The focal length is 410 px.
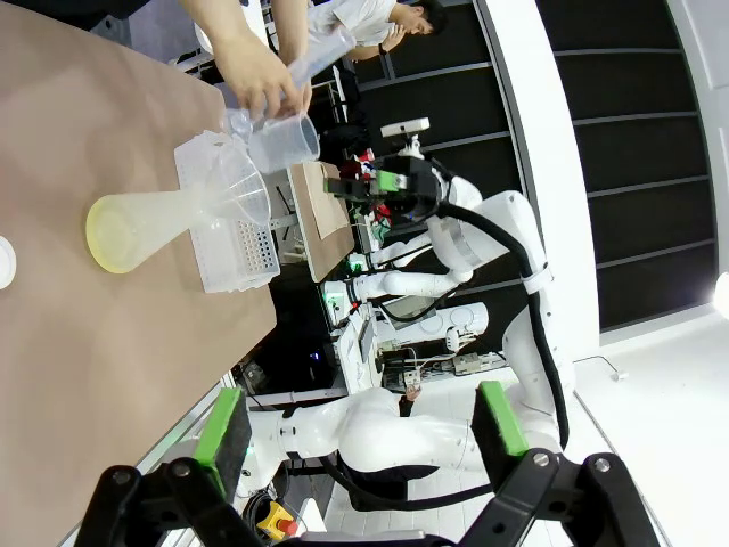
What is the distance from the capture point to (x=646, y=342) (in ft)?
13.503

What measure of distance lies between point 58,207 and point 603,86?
5297mm

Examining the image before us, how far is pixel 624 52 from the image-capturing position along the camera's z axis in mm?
3793

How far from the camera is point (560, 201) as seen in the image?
4.308 m

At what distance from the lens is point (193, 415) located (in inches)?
24.81

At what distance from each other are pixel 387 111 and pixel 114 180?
468.5 centimetres

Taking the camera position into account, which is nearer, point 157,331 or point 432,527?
point 157,331

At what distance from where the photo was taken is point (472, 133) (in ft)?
15.182

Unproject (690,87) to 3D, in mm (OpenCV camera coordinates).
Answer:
(4296, -2539, 3700)

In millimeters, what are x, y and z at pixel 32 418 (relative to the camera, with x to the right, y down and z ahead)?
(-325, 135, 294)

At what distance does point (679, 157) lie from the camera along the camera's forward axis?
12.962 ft

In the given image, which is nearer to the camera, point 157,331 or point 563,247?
point 157,331

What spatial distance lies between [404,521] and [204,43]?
317.1 cm

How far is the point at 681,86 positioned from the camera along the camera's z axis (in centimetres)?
372.4

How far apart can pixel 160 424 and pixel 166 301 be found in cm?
18.6

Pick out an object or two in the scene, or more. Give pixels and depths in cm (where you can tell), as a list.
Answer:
- flask (138, 222): 45.9 cm
- funnel (234, 188)

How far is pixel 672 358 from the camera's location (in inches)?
143.52

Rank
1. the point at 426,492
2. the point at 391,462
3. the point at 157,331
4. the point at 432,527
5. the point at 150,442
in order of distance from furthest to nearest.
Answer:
the point at 426,492 > the point at 432,527 > the point at 391,462 > the point at 157,331 > the point at 150,442
